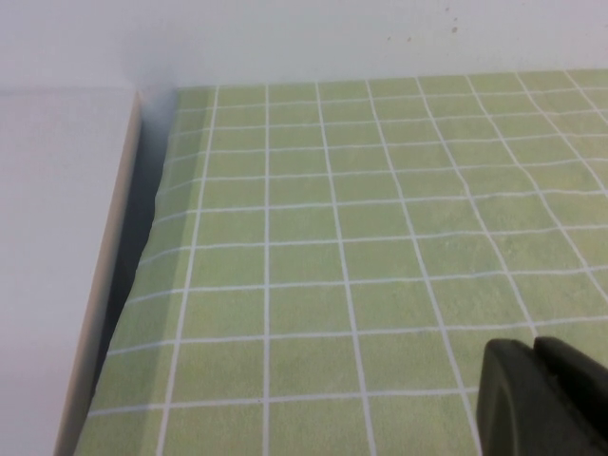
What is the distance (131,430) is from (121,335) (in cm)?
6.6

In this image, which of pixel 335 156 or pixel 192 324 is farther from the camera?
pixel 335 156

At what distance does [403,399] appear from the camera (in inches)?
11.87

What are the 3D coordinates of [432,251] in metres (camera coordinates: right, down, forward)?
(0.090, 0.011, 0.390)

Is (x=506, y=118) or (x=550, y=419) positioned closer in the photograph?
(x=550, y=419)

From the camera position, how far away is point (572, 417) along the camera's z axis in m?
0.080

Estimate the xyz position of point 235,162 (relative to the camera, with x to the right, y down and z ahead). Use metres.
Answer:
(-0.055, -0.061, 0.483)

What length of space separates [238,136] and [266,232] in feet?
0.459

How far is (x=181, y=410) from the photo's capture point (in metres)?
0.299

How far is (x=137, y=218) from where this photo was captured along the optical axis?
0.596 m

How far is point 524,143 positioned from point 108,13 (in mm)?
392

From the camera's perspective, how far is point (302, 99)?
0.570m

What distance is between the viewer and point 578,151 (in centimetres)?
48.4

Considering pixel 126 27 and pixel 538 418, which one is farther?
pixel 126 27

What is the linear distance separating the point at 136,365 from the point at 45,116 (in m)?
0.331

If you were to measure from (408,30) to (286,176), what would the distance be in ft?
0.721

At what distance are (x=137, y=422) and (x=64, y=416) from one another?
39mm

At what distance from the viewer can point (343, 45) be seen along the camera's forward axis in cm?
57.2

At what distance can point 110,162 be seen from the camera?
0.485 meters

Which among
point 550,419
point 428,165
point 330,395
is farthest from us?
point 428,165

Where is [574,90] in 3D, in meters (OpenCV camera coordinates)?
(0.272, -0.144, 0.575)

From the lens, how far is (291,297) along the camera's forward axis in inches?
14.17

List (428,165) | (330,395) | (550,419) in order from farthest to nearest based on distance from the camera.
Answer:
(428,165) > (330,395) > (550,419)
